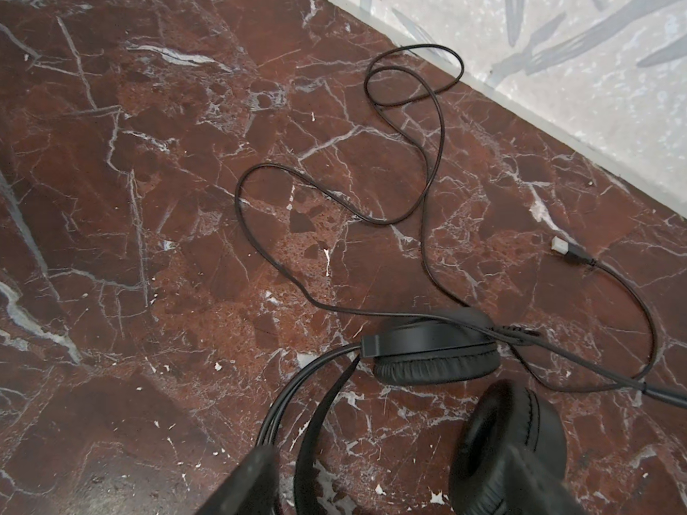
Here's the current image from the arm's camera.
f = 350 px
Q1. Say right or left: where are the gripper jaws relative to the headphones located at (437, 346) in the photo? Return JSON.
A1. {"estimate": "left"}

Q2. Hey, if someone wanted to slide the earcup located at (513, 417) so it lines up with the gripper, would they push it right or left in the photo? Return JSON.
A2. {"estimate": "left"}

